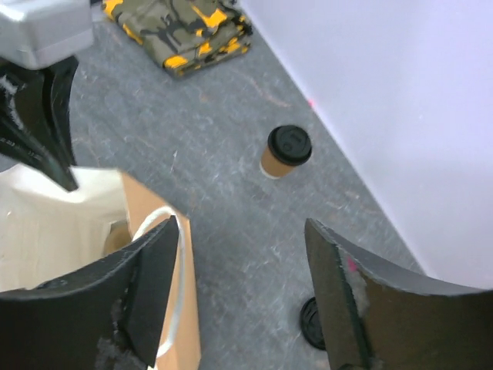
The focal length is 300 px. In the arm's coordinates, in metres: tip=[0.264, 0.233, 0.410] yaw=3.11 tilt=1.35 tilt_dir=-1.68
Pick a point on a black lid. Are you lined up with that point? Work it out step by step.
Black lid: at (290, 144)
Spot straight below the gripper: (164, 306)
Gap right in the image ≈ 0.187 m
Gap up in the image ≈ 0.277 m
Image right, in the arm's axes = (cos(yaw), sin(yaw)) = (cos(3.11), sin(3.11)) = (-1.000, 0.032)
Image up, in the arm's axes = (-sin(yaw), cos(yaw)) = (-0.032, -1.000)
Move = gap right · image right + gap up · image up = 0.187 · (-1.000, 0.032) + 0.277 · (-0.032, -1.000) = (-0.196, -0.271) m
Goal = tip + move = (0.264, 0.233) + (-0.196, -0.271) = (0.068, -0.038) m
Length of the move = √((-0.196)² + (-0.271)²) = 0.334 m
Lined up (within 0.02 m)? 0.334 ≥ 0.02, so no
